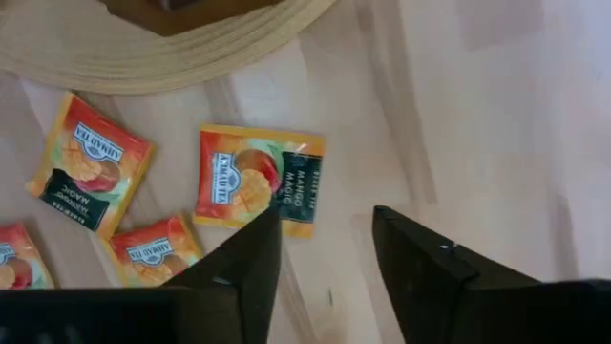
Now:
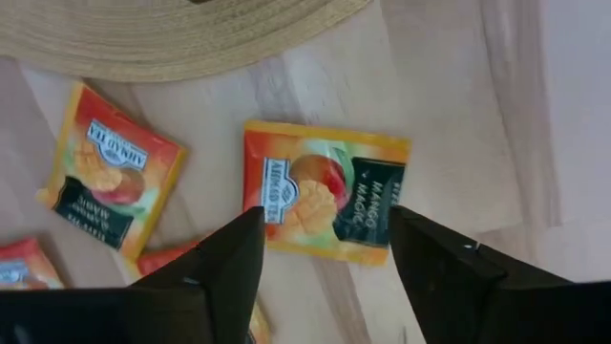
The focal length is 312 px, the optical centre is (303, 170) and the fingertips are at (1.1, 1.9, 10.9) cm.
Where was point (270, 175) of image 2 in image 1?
[220, 165]
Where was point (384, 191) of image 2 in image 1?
[307, 178]
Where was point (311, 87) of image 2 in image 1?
[251, 99]
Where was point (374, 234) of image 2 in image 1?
[301, 212]
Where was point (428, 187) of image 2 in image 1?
[339, 175]
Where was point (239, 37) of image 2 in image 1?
[196, 62]
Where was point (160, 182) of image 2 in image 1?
[133, 173]
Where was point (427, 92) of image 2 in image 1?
[335, 104]
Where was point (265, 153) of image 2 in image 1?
[216, 148]
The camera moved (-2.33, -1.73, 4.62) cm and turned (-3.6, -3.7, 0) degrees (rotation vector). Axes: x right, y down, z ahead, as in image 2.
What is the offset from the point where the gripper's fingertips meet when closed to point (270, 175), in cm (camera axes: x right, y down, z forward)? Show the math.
In image 1: (220, 165)
Lens distortion: small
Corrected for the turn = (220, 165) rotated by (3.6, 3.7, 0) degrees = (241, 146)
Shift in x = 241 - 270 = -29 px
Pixels from centre = 241 - 303 = -62 px
Depth = (focal length × move right - pixels from centre × move ahead) / shift = (312 × (-2.33) - (-62) × 4.62) / (-29) = (-726.96 - (-286.44)) / (-29) = -440.52 / (-29) = 15.2 cm
Right of the camera = (x - centre x) × depth / focal length = (270 - 303) × 15.2 / 312 = -1.6 cm
Down from the camera = (y - centre y) × depth / focal length = (175 - 170) × 15.2 / 312 = 0.2 cm
From the fingertips = (right, down, depth) - fingertips = (-1.6, 0.2, 15.2) - (1.1, 1.9, 10.9) = (-2.7, -1.7, 4.3) cm
Would the fingertips close on that exact spot? no
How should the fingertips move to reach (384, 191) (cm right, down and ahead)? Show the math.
In image 1: (307, 178)
Lens distortion: small
Corrected for the turn = (307, 178) rotated by (3.6, 3.7, 0) degrees = (327, 158)
Shift in x = 327 - 384 = -57 px
Pixels from centre = 327 - 303 = 24 px
Depth = (focal length × move right - pixels from centre × move ahead) / shift = (312 × (-2.33) - 24 × 4.62) / (-57) = (-726.96 - 110.88) / (-57) = -837.84 / (-57) = 14.7 cm
Right of the camera = (x - centre x) × depth / focal length = (384 - 303) × 14.7 / 312 = 3.8 cm
Down from the camera = (y - centre y) × depth / focal length = (191 - 170) × 14.7 / 312 = 1.0 cm
From the fingertips = (right, down, depth) - fingertips = (3.8, 1.0, 14.7) - (1.1, 1.9, 10.9) = (2.7, -0.9, 3.8) cm
Would the fingertips close on that exact spot? no
